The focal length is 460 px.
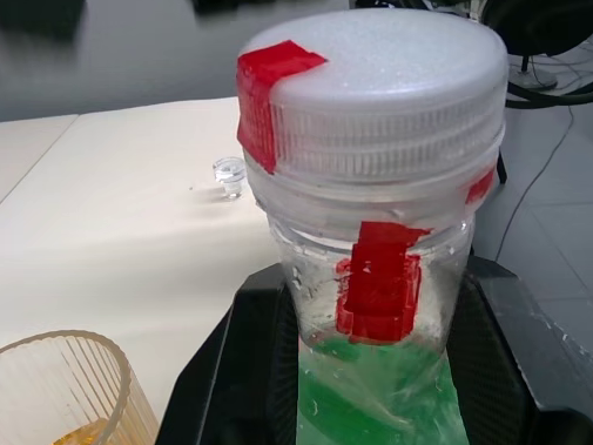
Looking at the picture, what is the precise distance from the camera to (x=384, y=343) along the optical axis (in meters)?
0.072

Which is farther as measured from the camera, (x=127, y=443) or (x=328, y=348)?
(x=127, y=443)

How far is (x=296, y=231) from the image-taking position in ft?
0.214

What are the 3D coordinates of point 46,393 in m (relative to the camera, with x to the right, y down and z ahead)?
(-0.093, 0.064, 0.176)

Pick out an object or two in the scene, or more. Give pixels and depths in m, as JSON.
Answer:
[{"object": "white cap", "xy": [374, 76], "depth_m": 0.056}]

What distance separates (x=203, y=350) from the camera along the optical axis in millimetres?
68

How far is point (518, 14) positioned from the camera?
23.2 centimetres

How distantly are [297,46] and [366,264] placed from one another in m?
0.032

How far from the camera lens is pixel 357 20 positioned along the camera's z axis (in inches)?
2.87

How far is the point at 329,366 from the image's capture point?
0.082 meters

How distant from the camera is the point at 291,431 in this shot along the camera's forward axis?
0.073 m

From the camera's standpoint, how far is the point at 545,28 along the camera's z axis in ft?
0.774

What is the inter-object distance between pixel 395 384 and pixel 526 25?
22.9cm

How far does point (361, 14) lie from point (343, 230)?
37mm

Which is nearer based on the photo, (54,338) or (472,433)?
(472,433)

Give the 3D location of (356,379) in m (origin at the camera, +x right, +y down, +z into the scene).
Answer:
(0.011, 0.028, 0.081)

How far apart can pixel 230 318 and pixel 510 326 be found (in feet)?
0.133

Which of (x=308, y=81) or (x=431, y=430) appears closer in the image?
(x=308, y=81)
